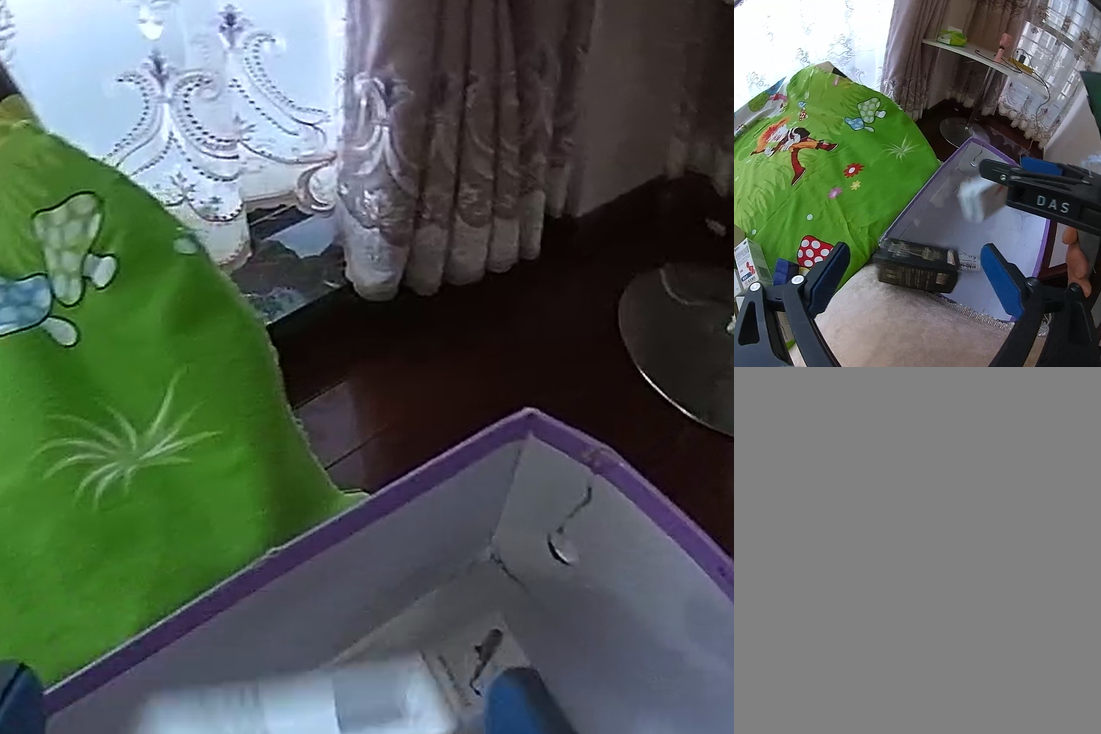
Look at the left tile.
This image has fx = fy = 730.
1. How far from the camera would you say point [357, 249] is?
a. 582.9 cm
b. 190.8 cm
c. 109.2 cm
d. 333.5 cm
c. 109.2 cm
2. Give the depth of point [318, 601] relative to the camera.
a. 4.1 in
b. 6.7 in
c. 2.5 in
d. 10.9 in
d. 10.9 in
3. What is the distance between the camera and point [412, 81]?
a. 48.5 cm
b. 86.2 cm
b. 86.2 cm
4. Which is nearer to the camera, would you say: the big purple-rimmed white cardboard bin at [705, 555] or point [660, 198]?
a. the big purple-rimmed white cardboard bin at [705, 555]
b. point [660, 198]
a. the big purple-rimmed white cardboard bin at [705, 555]
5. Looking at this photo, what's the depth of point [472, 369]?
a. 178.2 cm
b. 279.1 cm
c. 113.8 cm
c. 113.8 cm
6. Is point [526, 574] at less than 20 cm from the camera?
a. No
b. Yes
a. No
